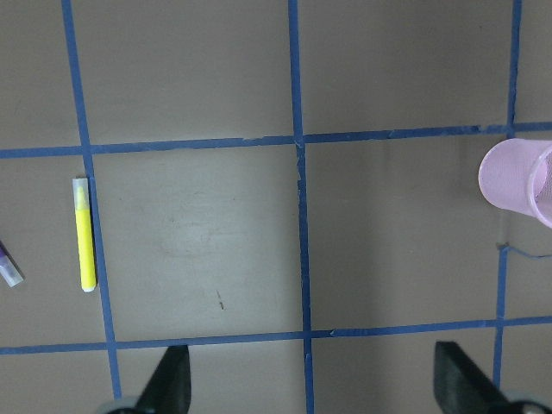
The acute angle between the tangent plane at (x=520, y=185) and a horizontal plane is 84°.
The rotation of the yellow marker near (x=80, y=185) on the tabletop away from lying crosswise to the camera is 89°.
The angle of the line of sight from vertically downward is 10°.
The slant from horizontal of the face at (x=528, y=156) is 88°.
